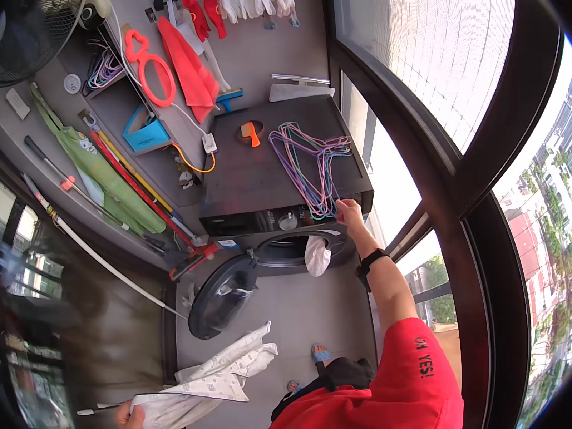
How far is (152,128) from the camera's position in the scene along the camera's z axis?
23.40 inches

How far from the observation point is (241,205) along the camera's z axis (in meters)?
0.71

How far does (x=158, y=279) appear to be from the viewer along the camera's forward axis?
1.34 meters

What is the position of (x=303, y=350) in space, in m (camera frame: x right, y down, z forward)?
(0.120, 0.877, 1.219)

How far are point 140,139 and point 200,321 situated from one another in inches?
29.22

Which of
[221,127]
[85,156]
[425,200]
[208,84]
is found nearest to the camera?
[425,200]

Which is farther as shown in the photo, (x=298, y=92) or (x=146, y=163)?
(x=298, y=92)

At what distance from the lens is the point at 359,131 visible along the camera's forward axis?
117.4 centimetres

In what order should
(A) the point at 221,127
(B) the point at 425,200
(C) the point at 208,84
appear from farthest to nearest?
(A) the point at 221,127, (C) the point at 208,84, (B) the point at 425,200

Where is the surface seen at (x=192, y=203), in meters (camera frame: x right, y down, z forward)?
(-0.510, -0.057, 1.128)

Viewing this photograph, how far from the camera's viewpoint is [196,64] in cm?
63.5

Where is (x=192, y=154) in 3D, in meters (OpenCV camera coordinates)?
(-0.371, -0.237, 0.797)

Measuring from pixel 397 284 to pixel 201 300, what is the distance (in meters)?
0.69

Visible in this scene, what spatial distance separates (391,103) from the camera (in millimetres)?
469

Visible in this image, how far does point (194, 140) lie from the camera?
2.682 feet

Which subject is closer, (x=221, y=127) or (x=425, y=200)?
(x=425, y=200)

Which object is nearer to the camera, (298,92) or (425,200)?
(425,200)

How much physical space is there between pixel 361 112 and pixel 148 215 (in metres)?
1.21

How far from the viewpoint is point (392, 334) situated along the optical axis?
0.27 metres

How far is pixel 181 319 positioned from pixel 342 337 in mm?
1162

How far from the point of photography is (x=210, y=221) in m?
0.72

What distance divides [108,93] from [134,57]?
0.663 ft

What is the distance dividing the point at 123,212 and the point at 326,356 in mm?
1373
